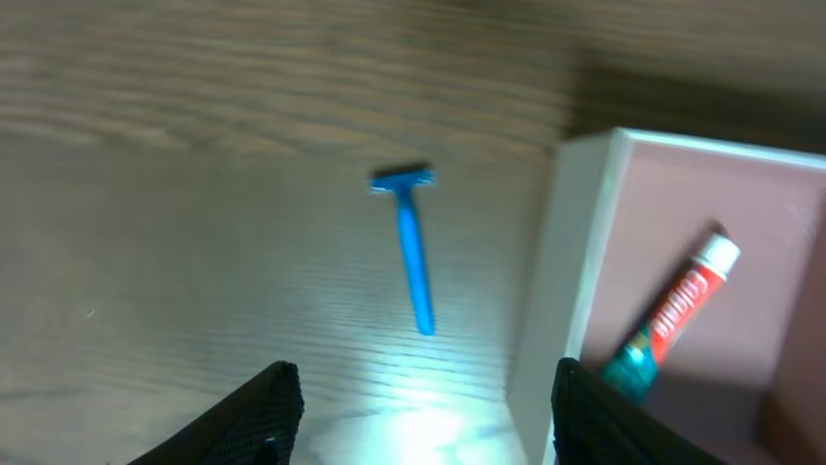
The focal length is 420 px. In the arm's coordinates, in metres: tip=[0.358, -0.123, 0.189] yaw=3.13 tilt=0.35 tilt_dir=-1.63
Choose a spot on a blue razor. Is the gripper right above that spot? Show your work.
Blue razor: pixel (396, 181)
Going straight down, the gripper lands at: (409, 253)
Offset right in the image ≈ -0.009 m
Offset up in the image ≈ 0.047 m
Image right, in the arm's axes = (cos(yaw), sin(yaw)) = (cos(3.13), sin(3.13)) = (-1.000, 0.012)
Image up, in the arm's axes = (-sin(yaw), cos(yaw)) = (-0.012, -1.000)
Move = offset right × image right + offset up × image up = -0.009 × (-1.000, 0.012) + 0.047 × (-0.012, -1.000) = (0.008, -0.047) m
Target = tip + move = (0.358, -0.123) + (0.008, -0.047) = (0.366, -0.170) m
Length of the move = √(0.008² + (-0.047)²) = 0.048 m
Lined up (within 0.02 m)? 0.048 ≥ 0.02, so no
